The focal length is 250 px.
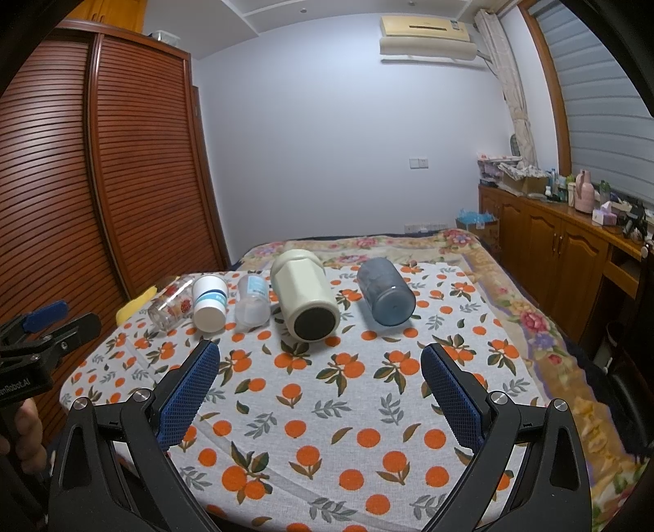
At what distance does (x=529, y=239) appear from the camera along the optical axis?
121.9 centimetres

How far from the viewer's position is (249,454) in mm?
180

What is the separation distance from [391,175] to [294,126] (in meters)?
0.971

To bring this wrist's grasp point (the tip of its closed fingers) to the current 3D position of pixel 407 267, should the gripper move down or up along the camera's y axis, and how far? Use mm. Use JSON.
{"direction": "up", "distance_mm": 44}

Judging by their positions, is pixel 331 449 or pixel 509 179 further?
pixel 509 179

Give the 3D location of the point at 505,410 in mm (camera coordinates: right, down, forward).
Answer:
(60, 45, 55)

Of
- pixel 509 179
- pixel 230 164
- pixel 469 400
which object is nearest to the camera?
pixel 469 400

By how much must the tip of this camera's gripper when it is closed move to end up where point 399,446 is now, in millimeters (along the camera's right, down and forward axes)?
(69, 117, 45)

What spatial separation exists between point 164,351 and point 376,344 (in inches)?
12.62

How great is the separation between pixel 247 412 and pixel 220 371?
80 mm

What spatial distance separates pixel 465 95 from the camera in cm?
160.1

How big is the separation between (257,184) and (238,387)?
2.260 metres

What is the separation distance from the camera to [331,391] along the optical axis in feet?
0.810

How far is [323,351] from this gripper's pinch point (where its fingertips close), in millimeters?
191

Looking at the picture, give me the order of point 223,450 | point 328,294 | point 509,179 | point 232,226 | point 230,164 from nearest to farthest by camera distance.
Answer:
1. point 223,450
2. point 328,294
3. point 509,179
4. point 230,164
5. point 232,226

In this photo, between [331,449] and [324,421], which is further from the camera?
[324,421]

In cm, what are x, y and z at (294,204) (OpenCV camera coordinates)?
(-23.7, -61.6, 228.6)

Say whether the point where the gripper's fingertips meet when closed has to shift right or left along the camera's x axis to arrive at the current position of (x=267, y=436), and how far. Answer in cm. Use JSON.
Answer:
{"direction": "left", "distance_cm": 5.2}

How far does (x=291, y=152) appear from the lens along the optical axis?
208.7 cm

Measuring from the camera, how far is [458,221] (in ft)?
5.907

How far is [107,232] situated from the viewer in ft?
2.220

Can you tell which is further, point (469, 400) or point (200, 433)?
point (200, 433)

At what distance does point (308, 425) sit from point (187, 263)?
118.7 cm

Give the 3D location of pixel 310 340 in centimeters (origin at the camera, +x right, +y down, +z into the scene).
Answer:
(-1.3, 9.0, 32.0)

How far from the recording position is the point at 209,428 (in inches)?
8.10

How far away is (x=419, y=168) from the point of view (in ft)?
6.530

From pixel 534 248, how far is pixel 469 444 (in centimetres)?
174.4
